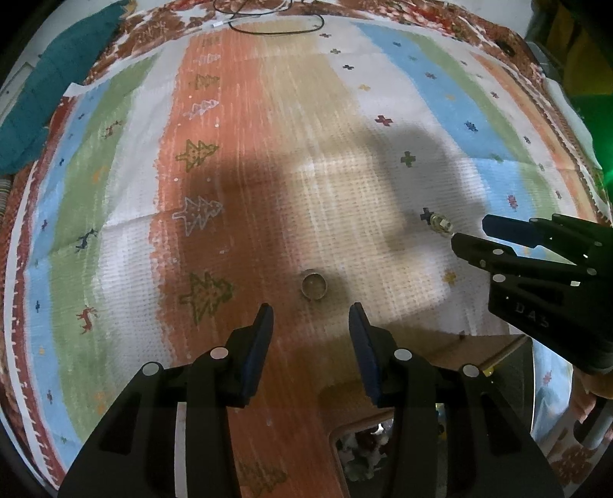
Q1. I need to know if the surface at (173, 323) is closer than 70 millimeters to the camera.
A1. No.

Q2. I need to know if the surface at (264, 239) is closer than 100 millimeters to the camera.
A2. No.

Q3. I need to know if the surface at (318, 350) is closer than 83 millimeters to the camera.
A3. No.

Q4. I need to know if the surface at (304, 124) is closer than 300 millimeters to the camera.
A4. Yes.

